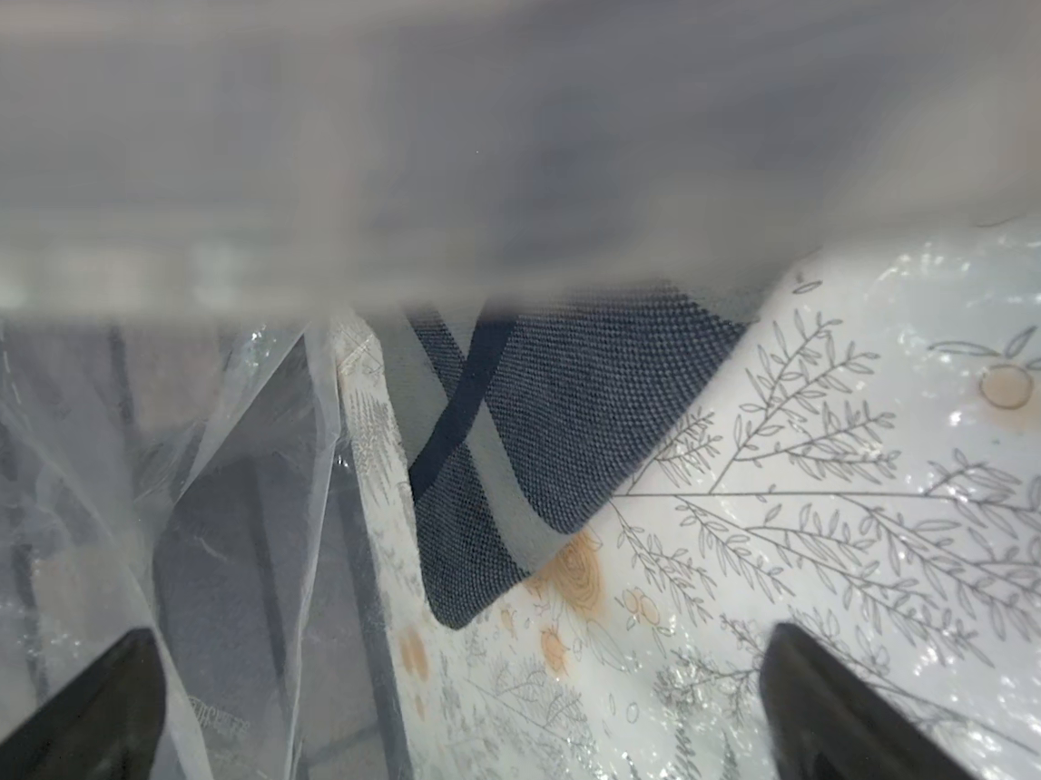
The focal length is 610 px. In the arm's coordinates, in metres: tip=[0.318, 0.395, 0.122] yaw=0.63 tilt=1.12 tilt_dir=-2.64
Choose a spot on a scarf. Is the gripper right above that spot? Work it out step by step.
Scarf: at (555, 424)
Where the gripper would land: (888, 477)
Error right in the picture ≈ -0.098 m
Error up in the picture ≈ -0.033 m, after correcting for the viewing angle (in raw pixels, the point is above the landing spot)
Picture right, in the arm's axes = (cos(yaw), sin(yaw)) = (cos(0.63), sin(0.63)) = (0.808, 0.589)
Picture up, in the arm's axes = (-sin(yaw), cos(yaw)) = (-0.589, 0.808)
Move = error right × picture right + error up × picture up = -0.098 × (0.808, 0.589) + (-0.033) × (-0.589, 0.808) = (-0.060, -0.084) m
Goal = tip + move = (0.318, 0.395) + (-0.060, -0.084) = (0.258, 0.311) m
Distance to move = √((-0.060)² + (-0.084)²) = 0.103 m
Lined up (within 0.02 m)? 0.103 ≥ 0.02, so no
